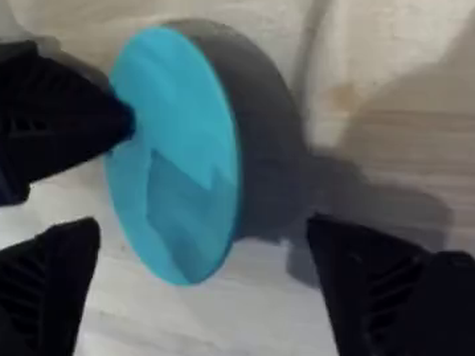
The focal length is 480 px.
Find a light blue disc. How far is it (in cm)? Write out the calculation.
Pixel: (173, 167)
Edge pixels: (166, 28), (178, 283)
Span in the image = sqrt((178 - 166)^2 + (283 - 28)^2) = 255 px
Physical span ≈ 11.2 cm
Distance from the camera = focal length * physical span / span in the image = 480 * 11.2 / 255 = 21.1 cm
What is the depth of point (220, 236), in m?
0.191
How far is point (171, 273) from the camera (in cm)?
22.7
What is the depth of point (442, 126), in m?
0.178
